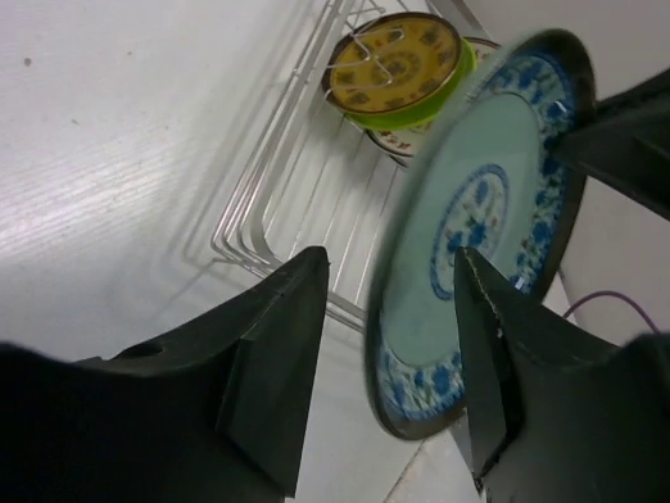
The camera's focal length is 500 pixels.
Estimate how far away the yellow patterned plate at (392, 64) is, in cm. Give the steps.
Physical size ≈ 14.3 cm
Opposite edges: (353, 122), (437, 16)
Size in pixels = √((437 − 353)² + (122 − 16)²) = 135 px
Depth = focal length × physical size / size in pixels = 500 × 14.3 / 135 = 53.0 cm
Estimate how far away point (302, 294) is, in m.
0.108
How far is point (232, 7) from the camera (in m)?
0.457
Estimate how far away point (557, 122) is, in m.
0.200
